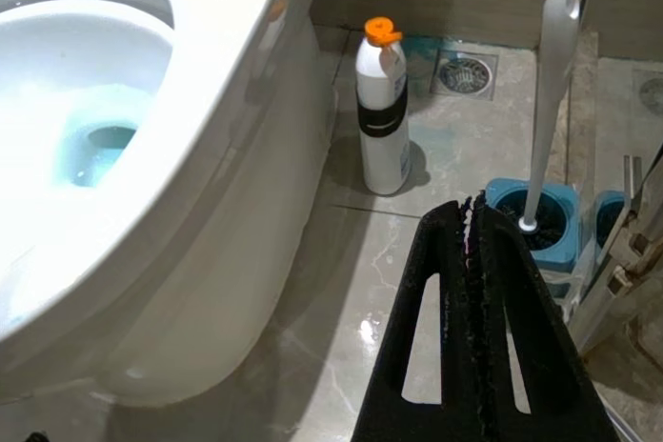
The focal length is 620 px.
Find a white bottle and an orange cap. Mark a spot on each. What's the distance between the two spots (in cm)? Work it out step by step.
White bottle: at (382, 77), depth ≈ 69.8 cm
Orange cap: at (382, 36), depth ≈ 65.5 cm
Gap across the image ≈ 3.2 cm
Depth gap = 69.8 - 65.5 = 4.3 cm
Total distance = √(gap across the image² + depth gap²) = √(3.2² + 4.3²) = 5.4 cm
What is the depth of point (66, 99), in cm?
62.5
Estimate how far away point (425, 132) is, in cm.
94.6
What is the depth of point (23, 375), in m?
0.395
